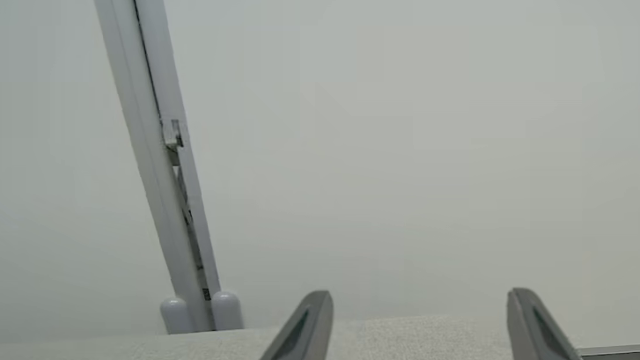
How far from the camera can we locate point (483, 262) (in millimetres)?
678

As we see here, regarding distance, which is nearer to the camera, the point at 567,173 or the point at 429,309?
the point at 567,173

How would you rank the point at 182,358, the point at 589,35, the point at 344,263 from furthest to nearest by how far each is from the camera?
1. the point at 344,263
2. the point at 589,35
3. the point at 182,358

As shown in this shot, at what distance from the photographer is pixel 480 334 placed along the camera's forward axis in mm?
399

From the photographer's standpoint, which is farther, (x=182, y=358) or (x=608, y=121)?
(x=608, y=121)

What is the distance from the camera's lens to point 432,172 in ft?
2.07

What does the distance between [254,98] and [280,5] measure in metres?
0.12

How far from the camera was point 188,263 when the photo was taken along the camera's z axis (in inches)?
27.21

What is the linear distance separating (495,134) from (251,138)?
1.114ft

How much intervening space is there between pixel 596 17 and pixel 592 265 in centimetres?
39.8

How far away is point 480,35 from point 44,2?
510mm

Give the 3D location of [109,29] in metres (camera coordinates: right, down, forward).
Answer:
(-0.239, -0.172, 0.583)

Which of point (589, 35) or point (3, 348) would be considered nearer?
point (3, 348)

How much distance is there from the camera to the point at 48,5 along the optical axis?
1.884 ft

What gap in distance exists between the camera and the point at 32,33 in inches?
22.99

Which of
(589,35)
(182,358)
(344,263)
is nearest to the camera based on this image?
(182,358)

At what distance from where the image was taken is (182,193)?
66.6cm

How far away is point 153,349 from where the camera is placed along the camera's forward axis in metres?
0.41

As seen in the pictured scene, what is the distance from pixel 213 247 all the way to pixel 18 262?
0.26 m

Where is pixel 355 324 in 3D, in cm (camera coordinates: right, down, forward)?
(3.4, 14.4, 42.6)

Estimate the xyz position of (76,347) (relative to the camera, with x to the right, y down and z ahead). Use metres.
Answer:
(-0.218, 0.152, 0.427)

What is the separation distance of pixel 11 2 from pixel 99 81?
0.379 feet

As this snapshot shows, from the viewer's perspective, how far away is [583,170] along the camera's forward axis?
2.013 feet
